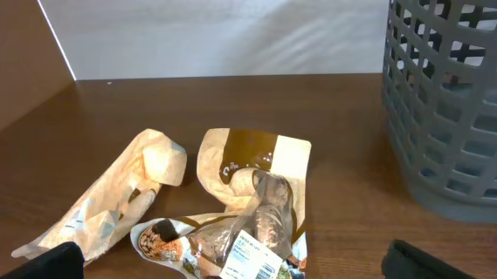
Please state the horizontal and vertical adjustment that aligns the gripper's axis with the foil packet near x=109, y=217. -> left by 11.7 cm, then down by 8.4 cm
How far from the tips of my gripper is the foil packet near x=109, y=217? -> about 19.2 cm
